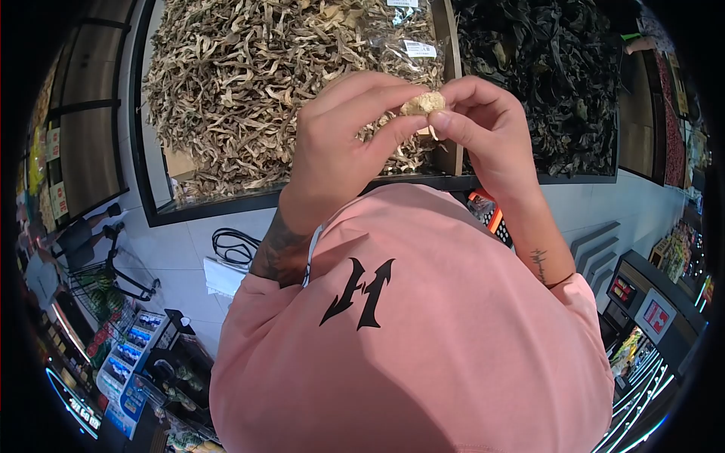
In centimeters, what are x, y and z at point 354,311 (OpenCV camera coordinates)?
(-1.2, 7.6, 18.8)

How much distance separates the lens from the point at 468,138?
0.15 metres

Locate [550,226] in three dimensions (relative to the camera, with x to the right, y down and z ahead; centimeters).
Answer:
(20.0, 0.4, 19.7)

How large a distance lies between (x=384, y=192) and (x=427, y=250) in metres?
0.15

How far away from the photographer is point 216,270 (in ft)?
4.80

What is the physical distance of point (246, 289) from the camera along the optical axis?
0.968 feet

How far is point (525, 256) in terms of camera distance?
248 millimetres

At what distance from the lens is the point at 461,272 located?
21.4 cm

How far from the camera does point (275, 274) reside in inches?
10.61

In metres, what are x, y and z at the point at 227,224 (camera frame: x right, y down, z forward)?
(-0.948, 0.010, 1.352)

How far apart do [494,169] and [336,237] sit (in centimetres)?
24.2

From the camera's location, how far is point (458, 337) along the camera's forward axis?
0.531ft

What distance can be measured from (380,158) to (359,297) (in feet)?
0.39

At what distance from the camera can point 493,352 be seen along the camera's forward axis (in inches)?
5.62

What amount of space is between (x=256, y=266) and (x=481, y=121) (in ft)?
1.01

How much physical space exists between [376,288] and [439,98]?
6.60 inches

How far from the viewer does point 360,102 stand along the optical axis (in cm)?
12.8

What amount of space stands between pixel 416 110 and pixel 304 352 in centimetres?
20.4
